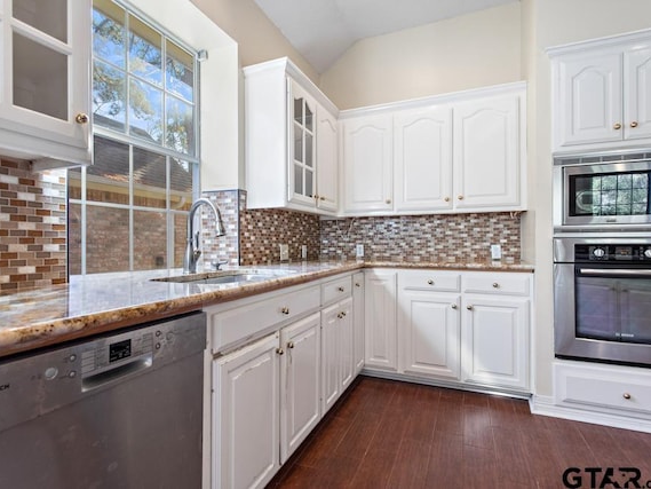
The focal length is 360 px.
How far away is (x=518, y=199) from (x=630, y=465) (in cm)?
169

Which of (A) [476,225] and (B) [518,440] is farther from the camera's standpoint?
(A) [476,225]

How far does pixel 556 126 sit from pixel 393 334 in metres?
1.79

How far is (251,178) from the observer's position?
7.92 ft

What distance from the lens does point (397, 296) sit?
2.78 meters

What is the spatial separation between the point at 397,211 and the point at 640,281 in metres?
1.60

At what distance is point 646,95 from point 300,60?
2.49m

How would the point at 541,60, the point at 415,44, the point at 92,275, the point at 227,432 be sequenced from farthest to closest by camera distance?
the point at 415,44, the point at 541,60, the point at 92,275, the point at 227,432

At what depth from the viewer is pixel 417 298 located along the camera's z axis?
273 centimetres

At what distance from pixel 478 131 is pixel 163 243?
2.43 meters

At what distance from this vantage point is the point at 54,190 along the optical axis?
132 cm

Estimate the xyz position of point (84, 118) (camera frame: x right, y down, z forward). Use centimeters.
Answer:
(-76, -40, 110)

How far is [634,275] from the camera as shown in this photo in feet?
7.15

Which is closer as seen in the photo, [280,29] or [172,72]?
[172,72]

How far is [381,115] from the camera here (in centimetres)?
312

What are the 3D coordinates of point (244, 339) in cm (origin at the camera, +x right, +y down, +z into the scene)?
(-31, 36, 134)

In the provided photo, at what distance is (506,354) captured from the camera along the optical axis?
99.9 inches

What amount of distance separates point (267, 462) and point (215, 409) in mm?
473

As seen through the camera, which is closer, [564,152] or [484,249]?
[564,152]

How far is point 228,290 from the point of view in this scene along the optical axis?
1197 millimetres

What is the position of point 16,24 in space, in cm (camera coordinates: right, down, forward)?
(-83, -59, 93)

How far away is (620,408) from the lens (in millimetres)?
2204

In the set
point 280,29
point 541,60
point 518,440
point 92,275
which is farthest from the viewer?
point 280,29
